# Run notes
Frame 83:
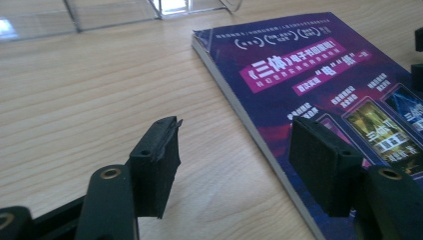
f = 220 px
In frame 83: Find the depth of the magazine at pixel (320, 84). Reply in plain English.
As far as I can tell, the magazine at pixel (320, 84) is 7.4 in from the camera.
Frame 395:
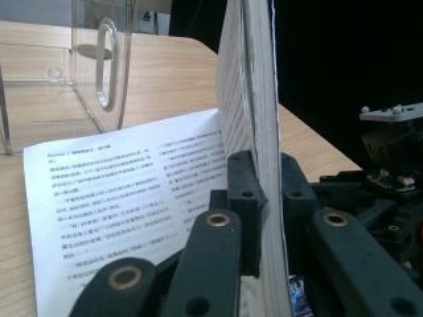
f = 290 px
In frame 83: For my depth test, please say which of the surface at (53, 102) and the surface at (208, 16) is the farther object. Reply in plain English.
Comparing the surface at (53, 102) with the surface at (208, 16), the object at greater depth is the surface at (208, 16).
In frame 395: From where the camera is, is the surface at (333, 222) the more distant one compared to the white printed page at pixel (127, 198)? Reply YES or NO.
NO
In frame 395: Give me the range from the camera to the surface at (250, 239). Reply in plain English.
Looking through the camera, the surface at (250, 239) is about 3.1 in away.
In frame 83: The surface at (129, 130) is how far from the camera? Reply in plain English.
The surface at (129, 130) is at a depth of 6.0 in.
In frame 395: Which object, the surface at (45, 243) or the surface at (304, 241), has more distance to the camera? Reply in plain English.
Ranking the surface at (45, 243) and the surface at (304, 241) by depth, the farther comes out as the surface at (45, 243).
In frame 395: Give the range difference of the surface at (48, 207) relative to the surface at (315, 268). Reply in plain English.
Along the optical axis, the surface at (48, 207) lies beyond the surface at (315, 268) by 5.6 in.
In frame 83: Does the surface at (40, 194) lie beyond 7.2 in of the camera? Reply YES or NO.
NO
